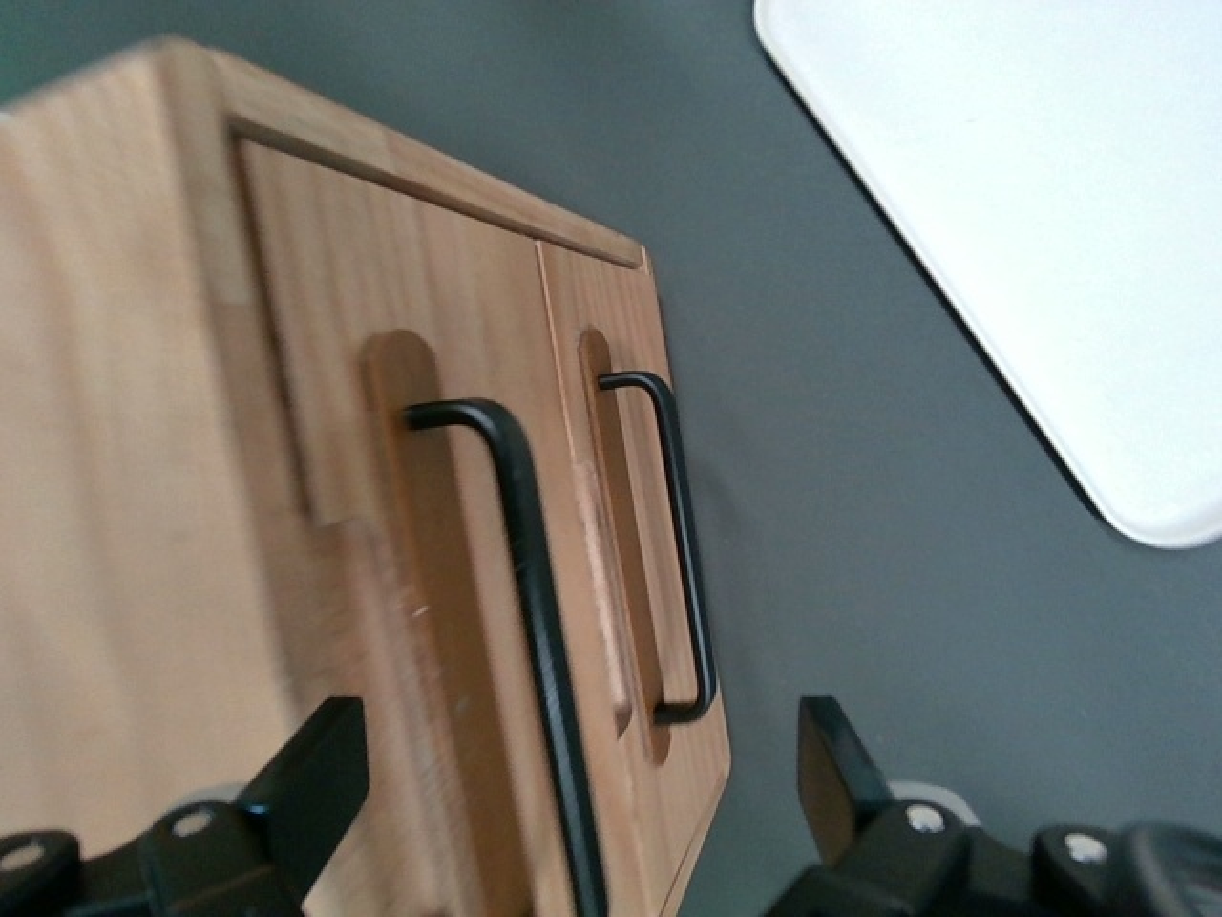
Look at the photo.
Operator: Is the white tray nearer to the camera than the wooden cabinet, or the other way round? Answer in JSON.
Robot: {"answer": "wooden cabinet"}
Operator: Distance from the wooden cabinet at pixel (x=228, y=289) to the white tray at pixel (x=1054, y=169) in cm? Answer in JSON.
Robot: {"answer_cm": 39.3}
